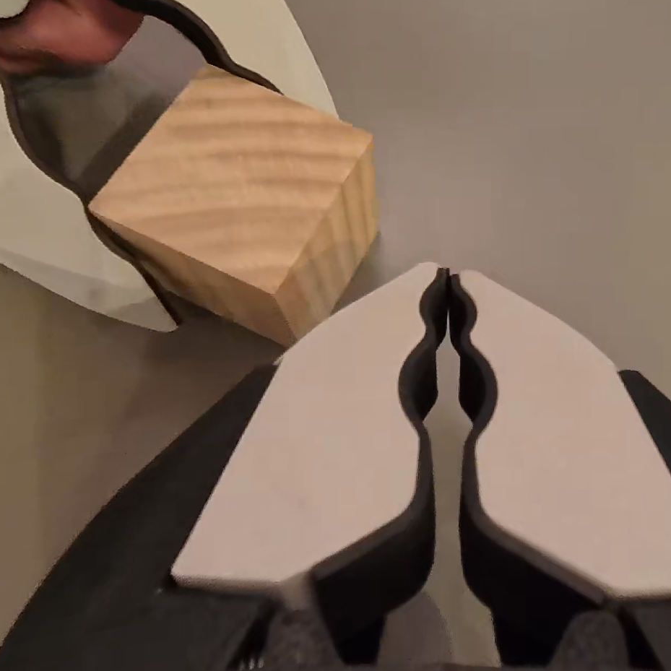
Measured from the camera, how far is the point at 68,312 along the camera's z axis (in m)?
0.202

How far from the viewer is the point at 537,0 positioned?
22.3 cm

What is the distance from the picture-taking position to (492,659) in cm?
15.1

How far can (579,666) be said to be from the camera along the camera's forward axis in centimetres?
5.5

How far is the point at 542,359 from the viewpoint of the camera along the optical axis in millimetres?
93

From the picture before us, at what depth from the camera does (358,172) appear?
0.501 ft

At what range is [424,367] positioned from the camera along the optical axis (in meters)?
0.101

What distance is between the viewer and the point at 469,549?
2.94 inches
